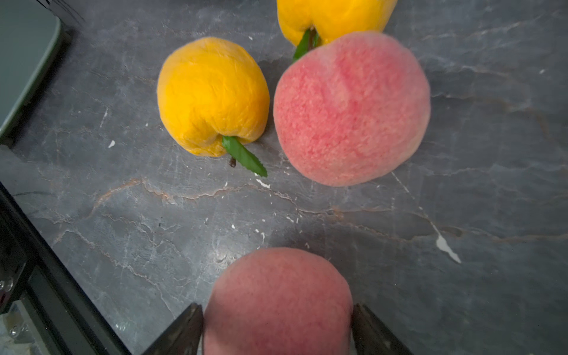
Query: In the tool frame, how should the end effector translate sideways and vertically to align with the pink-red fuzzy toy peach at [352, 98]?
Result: 25 millimetres right; 78 millimetres up
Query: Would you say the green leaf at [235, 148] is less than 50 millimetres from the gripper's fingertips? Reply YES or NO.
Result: NO
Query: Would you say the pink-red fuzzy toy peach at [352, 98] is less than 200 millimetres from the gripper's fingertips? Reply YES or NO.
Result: YES
